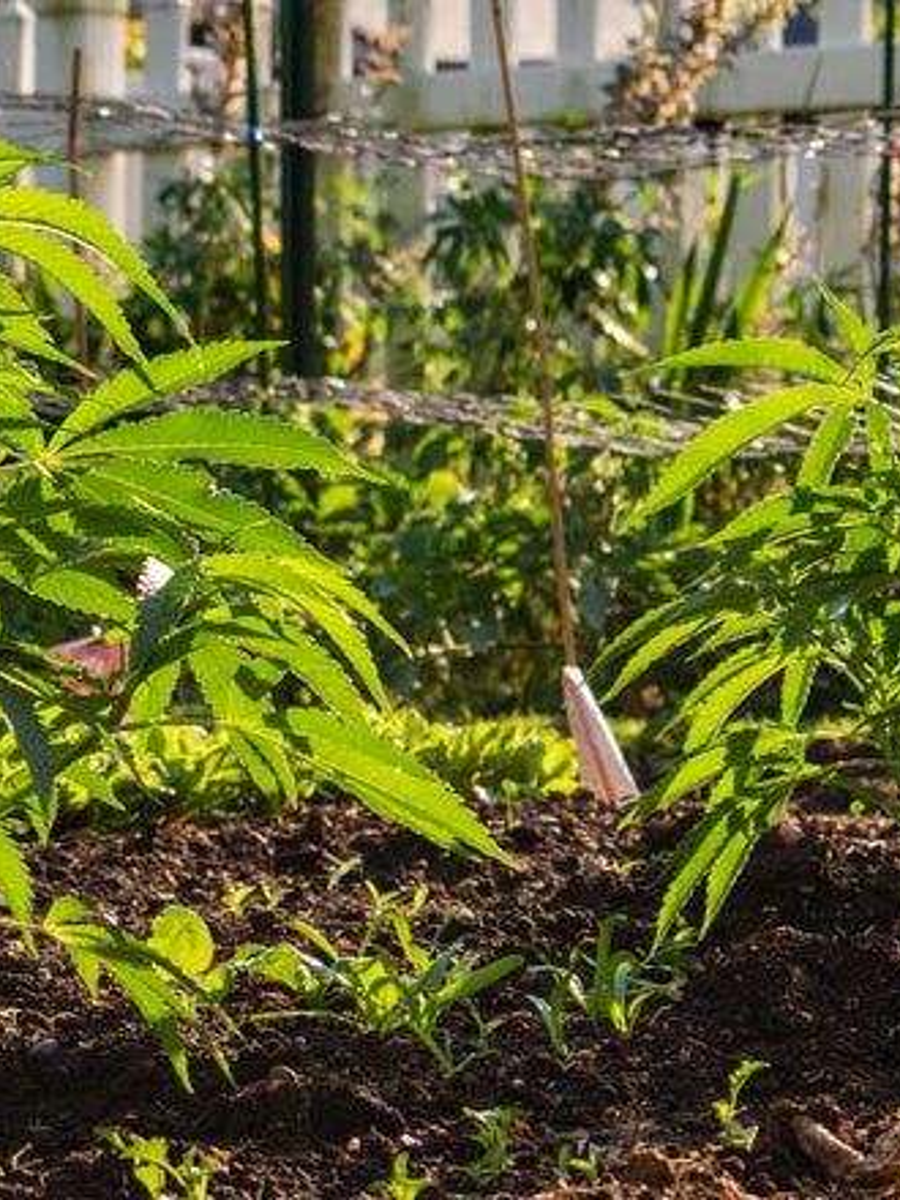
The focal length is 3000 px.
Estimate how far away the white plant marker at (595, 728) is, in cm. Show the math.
Edge pixels: (562, 668), (626, 805)
True size parallel to the image plane ~ 20.6 cm
Size in the image = sqrt((626 - 562)**2 + (805 - 668)**2) = 151 px
Distance = focal length * true size / size in the image = 3000 * 20.6 / 151 = 409.3 cm
